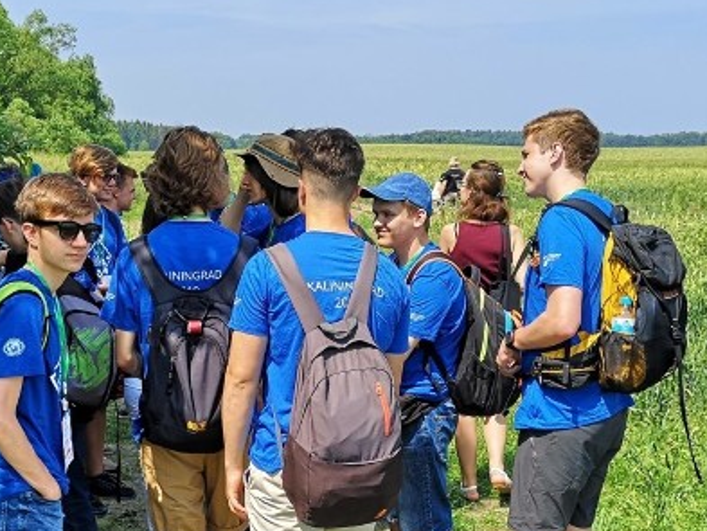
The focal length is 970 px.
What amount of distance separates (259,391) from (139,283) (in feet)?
4.28

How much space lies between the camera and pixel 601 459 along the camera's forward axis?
439 cm

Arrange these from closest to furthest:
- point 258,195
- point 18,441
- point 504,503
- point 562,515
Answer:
point 18,441, point 562,515, point 258,195, point 504,503

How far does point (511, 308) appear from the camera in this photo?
4.89 metres

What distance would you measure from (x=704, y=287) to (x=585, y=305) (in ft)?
29.7

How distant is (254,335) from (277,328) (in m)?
0.09

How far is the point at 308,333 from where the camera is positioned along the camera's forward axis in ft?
11.6

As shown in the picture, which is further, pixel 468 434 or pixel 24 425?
pixel 468 434

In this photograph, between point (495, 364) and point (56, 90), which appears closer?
point (495, 364)

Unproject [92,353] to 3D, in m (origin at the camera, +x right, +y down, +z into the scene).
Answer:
(-1.25, 0.42, 4.53)

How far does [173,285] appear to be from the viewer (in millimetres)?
4192

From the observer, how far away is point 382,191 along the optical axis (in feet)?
15.9

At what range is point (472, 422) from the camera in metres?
7.48

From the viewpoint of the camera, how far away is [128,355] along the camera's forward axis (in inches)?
189

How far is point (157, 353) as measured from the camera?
4129mm

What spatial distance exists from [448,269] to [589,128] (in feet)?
2.73

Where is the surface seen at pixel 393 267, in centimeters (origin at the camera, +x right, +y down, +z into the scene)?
(15, 1, 388)

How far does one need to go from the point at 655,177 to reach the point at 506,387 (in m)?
55.9

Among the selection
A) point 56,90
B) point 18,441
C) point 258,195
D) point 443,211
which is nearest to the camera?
point 18,441

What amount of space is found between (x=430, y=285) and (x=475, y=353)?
0.38m

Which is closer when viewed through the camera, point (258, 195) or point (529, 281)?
point (529, 281)

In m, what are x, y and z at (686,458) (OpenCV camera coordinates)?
(2.46, 1.46, 7.56)

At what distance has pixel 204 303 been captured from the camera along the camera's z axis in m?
4.17
